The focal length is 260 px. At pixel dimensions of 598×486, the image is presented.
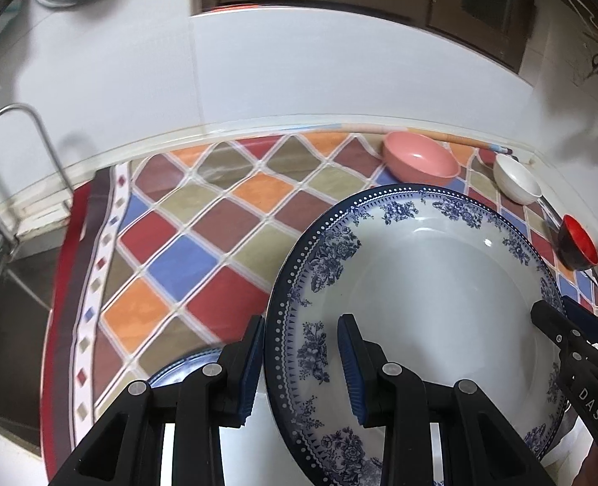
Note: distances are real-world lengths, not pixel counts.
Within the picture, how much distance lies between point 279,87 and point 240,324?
0.324 meters

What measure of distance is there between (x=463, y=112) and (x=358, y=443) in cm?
57.4

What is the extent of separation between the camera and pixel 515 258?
13.3 cm

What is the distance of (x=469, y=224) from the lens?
149 mm

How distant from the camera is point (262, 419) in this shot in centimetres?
15.7

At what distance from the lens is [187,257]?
25.9 centimetres

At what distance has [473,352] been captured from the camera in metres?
0.112

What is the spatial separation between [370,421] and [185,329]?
0.631ft

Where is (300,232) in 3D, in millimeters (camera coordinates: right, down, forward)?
(2, -12, 286)

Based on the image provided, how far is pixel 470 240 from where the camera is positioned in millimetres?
148

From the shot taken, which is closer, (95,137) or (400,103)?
(95,137)

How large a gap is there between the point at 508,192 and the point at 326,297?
0.465 m

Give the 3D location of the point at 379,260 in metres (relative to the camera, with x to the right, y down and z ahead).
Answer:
(0.044, 0.009, 0.137)

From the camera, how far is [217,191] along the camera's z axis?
0.326 m

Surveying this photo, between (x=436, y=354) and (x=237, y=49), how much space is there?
0.390 metres

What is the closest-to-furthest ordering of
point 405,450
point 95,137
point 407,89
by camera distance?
1. point 405,450
2. point 95,137
3. point 407,89

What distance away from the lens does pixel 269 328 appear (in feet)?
0.354

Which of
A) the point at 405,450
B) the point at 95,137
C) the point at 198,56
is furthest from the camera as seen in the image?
the point at 95,137

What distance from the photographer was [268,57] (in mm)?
288

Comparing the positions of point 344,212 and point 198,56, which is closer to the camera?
point 344,212

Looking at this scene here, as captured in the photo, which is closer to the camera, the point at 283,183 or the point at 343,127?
the point at 283,183

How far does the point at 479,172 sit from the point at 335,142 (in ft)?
1.020

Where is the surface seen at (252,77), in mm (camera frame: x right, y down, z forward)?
(-66, -236, 308)
